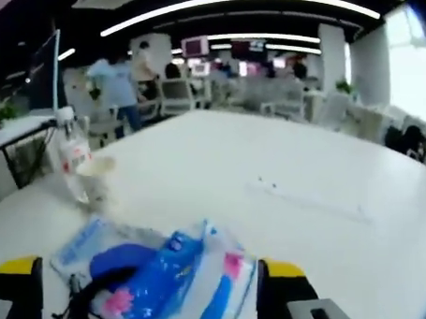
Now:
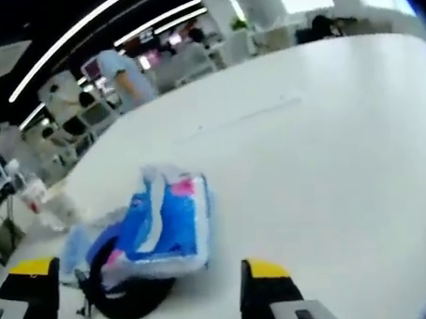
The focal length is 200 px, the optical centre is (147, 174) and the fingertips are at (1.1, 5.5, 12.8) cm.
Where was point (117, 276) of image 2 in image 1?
out of view
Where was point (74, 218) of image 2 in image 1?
[101, 205]
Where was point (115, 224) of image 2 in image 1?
[140, 247]
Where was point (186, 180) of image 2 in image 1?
[238, 255]
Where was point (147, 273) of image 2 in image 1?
out of view
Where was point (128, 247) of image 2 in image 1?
[140, 307]
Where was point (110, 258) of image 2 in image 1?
[112, 297]
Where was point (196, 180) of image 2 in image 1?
[246, 264]
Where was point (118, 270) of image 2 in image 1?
out of view
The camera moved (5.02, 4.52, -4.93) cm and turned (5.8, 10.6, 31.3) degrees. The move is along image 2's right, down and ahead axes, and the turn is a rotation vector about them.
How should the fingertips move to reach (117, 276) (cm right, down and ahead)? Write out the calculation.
In image 1: out of view, so can't triangulate
Estimated depth ≈ 16.5 cm
Right of the camera ≈ -2.8 cm
Down from the camera ≈ 9.4 cm
Offset = (right, down, depth) - fingertips = (-2.8, 9.4, 16.5) - (1.1, 5.5, 12.8) = (-3.9, 3.9, 3.7) cm
Would the fingertips close on that exact spot? no
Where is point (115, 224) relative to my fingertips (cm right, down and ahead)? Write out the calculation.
In image 1: (140, 247)
Lens distortion: small
With the camera's turn undone = (140, 247) rotated by (-5.8, -10.6, -31.3) degrees = (150, 273)
Disparity in y = 273 - 224 = 49 px
Pixels from centre = 273 - 174 = 99 px
Depth = (focal length × move down - pixels from centre × move ahead) / disparity = (200 × 4.52 - 99 × (-4.93)) / 49 = (904 - (-488.07)) / 49 = 1392.07 / 49 = 28.4 cm
Right of the camera ≈ -4.7 cm
Down from the camera ≈ 7.5 cm
Offset = (right, down, depth) - fingertips = (-4.7, 7.5, 28.4) - (1.1, 5.5, 12.8) = (-5.8, 2.0, 15.6) cm
Would the fingertips close on that exact spot? no
